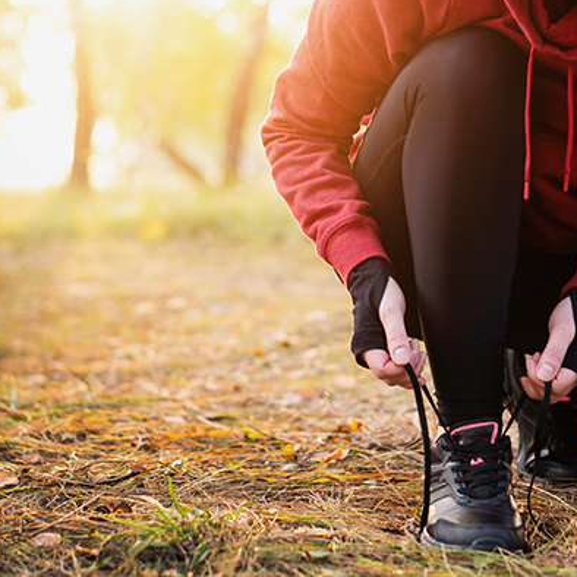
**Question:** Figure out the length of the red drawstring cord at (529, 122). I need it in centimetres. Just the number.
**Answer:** 16.1

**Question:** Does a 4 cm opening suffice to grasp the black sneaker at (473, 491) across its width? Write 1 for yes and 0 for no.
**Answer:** 0

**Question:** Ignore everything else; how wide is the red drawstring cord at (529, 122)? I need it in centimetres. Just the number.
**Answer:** 0.5

